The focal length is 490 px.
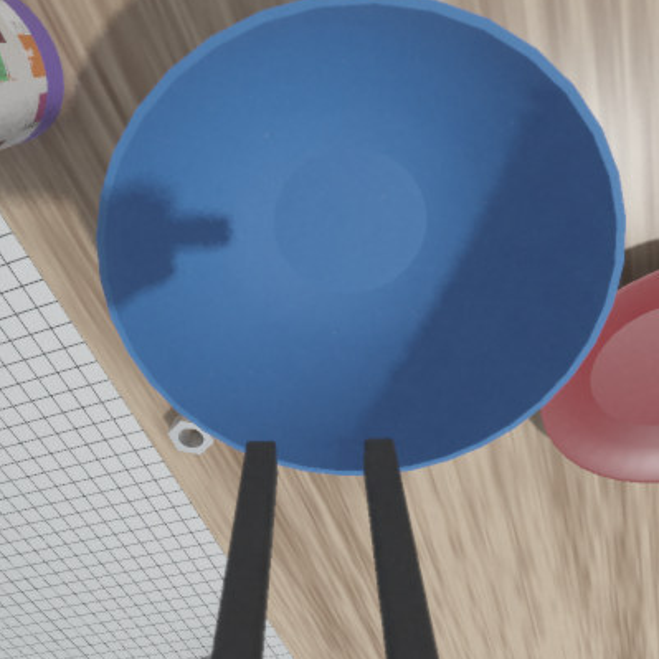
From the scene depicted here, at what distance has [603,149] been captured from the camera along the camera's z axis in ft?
0.506

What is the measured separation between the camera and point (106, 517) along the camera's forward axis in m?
1.340

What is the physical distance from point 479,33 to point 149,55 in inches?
5.87

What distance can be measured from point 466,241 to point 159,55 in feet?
0.556

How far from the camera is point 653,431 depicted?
313mm

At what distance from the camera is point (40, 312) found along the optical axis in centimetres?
100.4

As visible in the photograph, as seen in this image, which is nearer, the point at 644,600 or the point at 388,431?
the point at 388,431

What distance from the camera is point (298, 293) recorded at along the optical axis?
265mm

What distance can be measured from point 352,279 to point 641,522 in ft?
0.938

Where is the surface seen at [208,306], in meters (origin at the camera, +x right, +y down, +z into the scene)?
(-0.060, -0.012, 0.241)

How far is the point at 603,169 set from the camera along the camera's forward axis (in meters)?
0.159

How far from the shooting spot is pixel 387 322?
0.268 meters

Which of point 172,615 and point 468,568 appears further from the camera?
point 172,615

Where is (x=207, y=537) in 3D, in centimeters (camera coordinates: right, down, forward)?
(-33.8, 56.5, 137.3)

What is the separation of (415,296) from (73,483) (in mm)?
1301

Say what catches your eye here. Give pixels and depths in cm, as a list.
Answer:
- nut (189, 436): 32.5 cm
- bowl (360, 232): 24.9 cm

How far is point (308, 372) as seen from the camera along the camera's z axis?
26.2 centimetres
